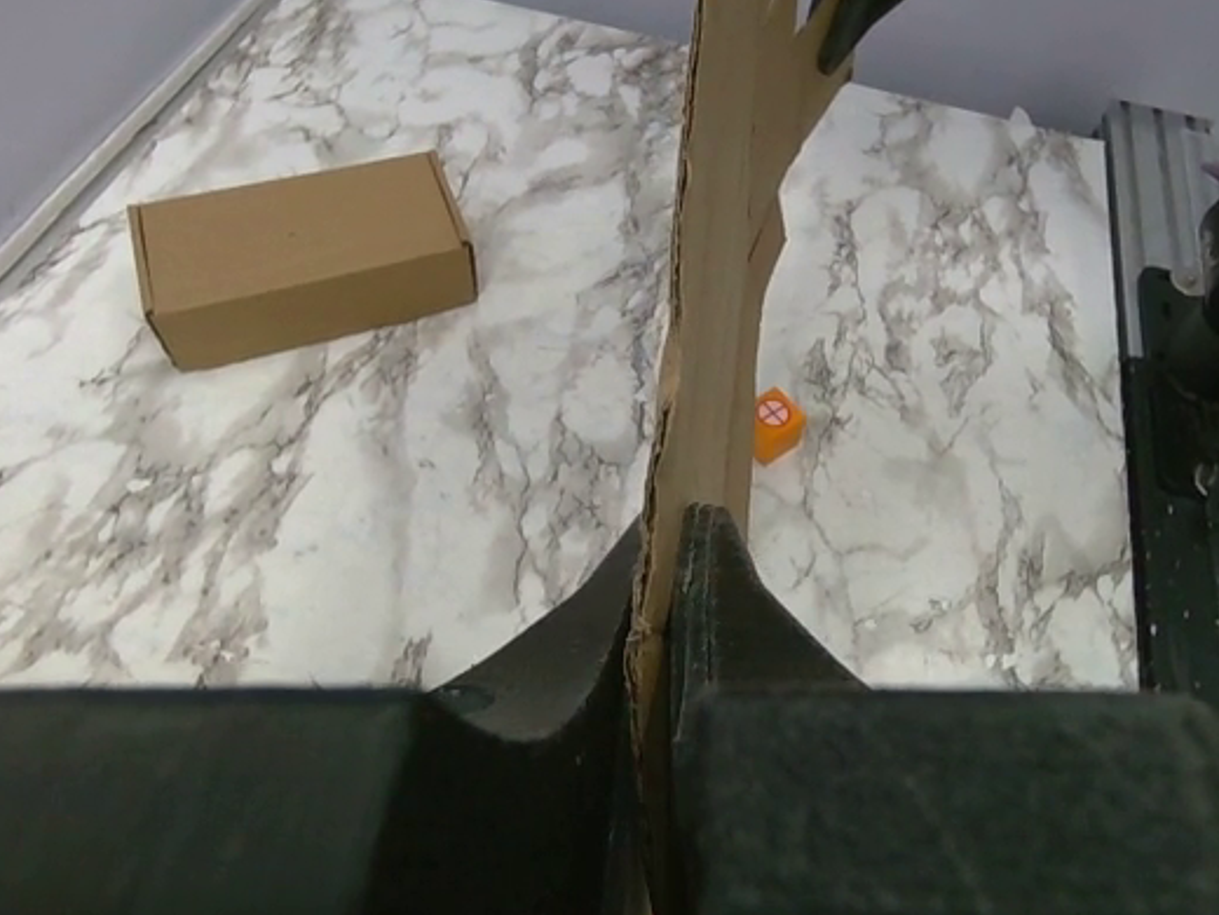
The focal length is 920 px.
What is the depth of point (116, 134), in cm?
64.6
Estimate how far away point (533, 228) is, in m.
0.644
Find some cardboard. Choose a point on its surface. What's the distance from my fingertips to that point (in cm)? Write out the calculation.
Where the fingertips would meet: at (681, 528), depth ≈ 14.9 cm
Cardboard: at (256, 270), depth ≈ 52.8 cm
Forward = object depth - fingertip depth = 52.8 - 14.9 = 37.9 cm
Right of the fingertips ≈ -26.4 cm
Down from the fingertips ≈ -10.1 cm
Distance = √(forward² + right² + down²) = √(37.9² + (-26.4)² + (-10.1)²) = 47.3 cm
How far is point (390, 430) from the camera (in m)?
0.536
